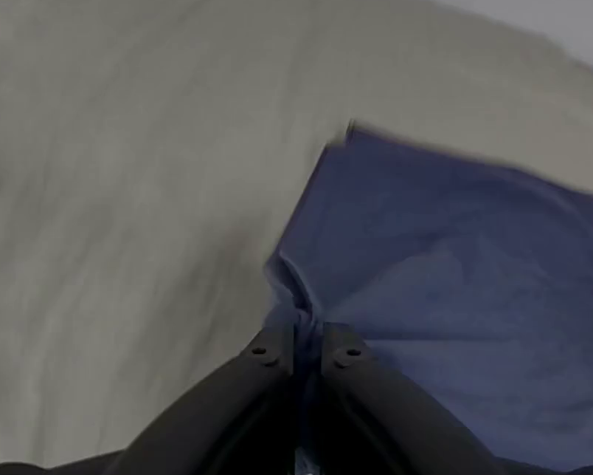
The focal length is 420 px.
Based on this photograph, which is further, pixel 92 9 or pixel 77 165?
pixel 92 9

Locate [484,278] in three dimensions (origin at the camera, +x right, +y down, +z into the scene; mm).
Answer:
(157, 39, 332)

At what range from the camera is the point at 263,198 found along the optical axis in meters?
0.35

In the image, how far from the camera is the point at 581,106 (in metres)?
0.67

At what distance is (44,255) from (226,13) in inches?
16.66

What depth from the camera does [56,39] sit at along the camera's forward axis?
15.80 inches

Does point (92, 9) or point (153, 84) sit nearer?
point (153, 84)

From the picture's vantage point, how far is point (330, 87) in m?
0.47

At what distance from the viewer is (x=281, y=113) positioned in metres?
0.42

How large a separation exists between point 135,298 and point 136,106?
0.20 metres

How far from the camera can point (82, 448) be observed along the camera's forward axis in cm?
21.3

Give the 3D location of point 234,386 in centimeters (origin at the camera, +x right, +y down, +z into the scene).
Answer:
(-1.3, 3.1, 8.4)

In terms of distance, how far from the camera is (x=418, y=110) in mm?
493

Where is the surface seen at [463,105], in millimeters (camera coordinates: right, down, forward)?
(236, -179, 535)

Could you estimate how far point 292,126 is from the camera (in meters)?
0.41

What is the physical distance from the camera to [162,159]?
0.35 meters

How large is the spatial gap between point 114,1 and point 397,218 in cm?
47.0

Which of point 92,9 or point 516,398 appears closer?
point 516,398

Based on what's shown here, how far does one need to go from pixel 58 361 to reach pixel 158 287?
86 mm

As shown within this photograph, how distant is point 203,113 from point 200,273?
0.17 metres

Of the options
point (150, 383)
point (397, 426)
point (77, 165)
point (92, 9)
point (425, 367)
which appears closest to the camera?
point (397, 426)

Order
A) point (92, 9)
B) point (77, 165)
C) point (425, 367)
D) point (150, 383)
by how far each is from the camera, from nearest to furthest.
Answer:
1. point (150, 383)
2. point (425, 367)
3. point (77, 165)
4. point (92, 9)

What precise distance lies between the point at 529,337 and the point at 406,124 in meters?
0.28
